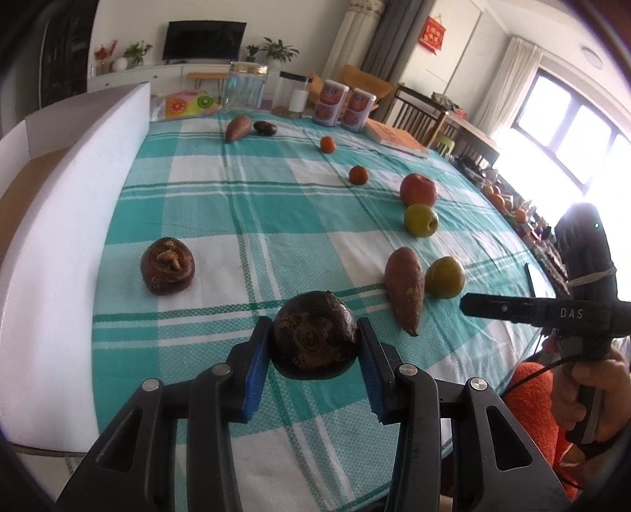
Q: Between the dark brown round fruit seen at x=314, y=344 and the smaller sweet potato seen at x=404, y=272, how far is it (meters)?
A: Just about 0.152 m.
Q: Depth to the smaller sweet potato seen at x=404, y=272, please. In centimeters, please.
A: Roughly 22.1 cm.
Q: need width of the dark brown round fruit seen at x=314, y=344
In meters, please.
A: Somewhere near 0.036 m.
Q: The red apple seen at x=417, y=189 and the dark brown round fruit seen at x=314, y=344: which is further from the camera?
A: That would be the red apple.
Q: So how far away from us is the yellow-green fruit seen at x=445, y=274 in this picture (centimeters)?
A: 23.7 cm from the camera.
